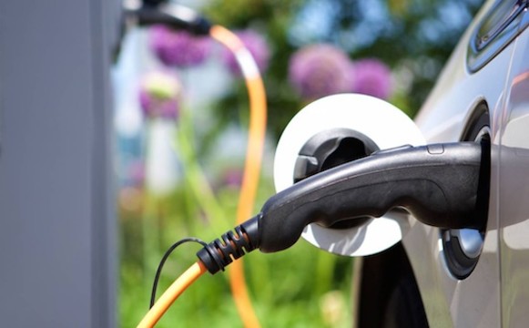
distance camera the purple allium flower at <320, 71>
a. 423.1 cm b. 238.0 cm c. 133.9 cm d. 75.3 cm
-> b
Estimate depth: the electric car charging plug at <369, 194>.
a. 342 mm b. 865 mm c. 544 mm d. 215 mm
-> b
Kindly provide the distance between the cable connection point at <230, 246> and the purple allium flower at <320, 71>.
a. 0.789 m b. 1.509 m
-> b
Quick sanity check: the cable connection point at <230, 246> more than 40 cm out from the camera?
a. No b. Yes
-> b
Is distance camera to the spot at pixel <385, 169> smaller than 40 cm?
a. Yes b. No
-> b
